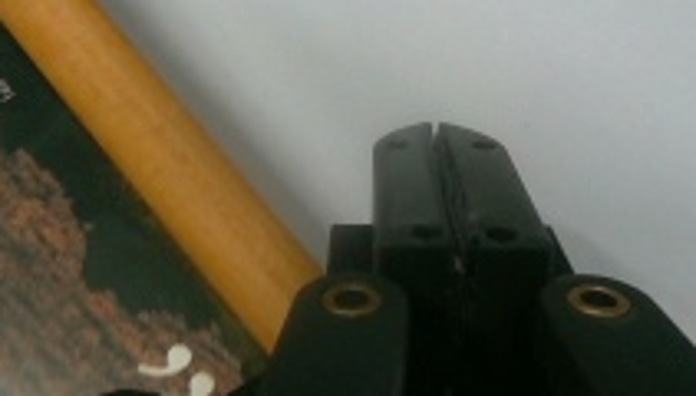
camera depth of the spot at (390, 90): 16cm.
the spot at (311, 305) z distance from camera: 7cm.
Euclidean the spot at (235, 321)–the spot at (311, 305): 4cm.
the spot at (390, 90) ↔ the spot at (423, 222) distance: 8cm.
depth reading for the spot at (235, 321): 11cm.
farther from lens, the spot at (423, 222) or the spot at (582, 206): The spot at (582, 206).
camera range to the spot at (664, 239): 14cm.
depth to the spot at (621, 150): 15cm.
